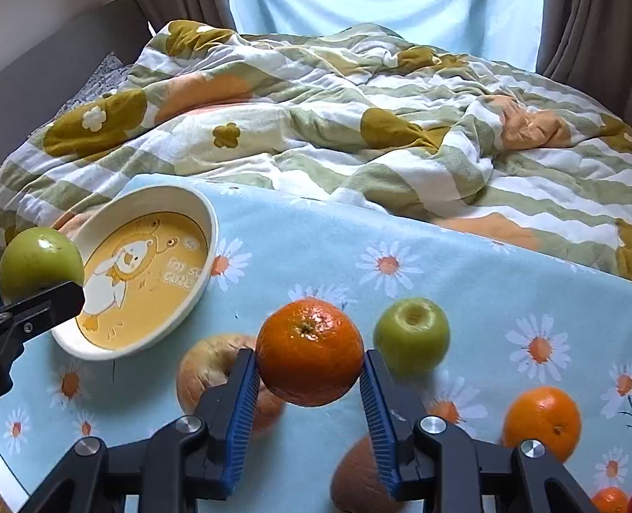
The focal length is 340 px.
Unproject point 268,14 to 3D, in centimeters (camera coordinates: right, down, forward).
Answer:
(-20.8, -111.3, 127.2)

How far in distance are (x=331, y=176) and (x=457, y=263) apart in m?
0.39

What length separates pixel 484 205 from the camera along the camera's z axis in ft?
1.82

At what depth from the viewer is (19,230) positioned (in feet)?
2.33

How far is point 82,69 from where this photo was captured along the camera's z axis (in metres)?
1.00

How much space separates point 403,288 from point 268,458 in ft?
0.55

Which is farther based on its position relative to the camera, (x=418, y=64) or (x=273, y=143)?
(x=418, y=64)

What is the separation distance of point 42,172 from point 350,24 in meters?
1.27

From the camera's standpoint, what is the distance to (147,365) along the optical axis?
0.837ft

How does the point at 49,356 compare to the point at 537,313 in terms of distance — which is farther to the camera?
the point at 49,356

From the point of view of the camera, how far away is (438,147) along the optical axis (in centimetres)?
60.8

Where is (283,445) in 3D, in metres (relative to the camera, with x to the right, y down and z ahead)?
(-0.022, 0.130, 0.209)

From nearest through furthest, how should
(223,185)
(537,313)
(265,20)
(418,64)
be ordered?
(537,313), (223,185), (418,64), (265,20)

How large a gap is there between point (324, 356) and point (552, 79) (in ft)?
4.55

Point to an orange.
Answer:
(309, 351)

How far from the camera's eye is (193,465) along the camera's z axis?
64mm

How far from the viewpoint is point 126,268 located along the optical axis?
313 mm

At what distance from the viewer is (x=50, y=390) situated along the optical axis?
24.4cm
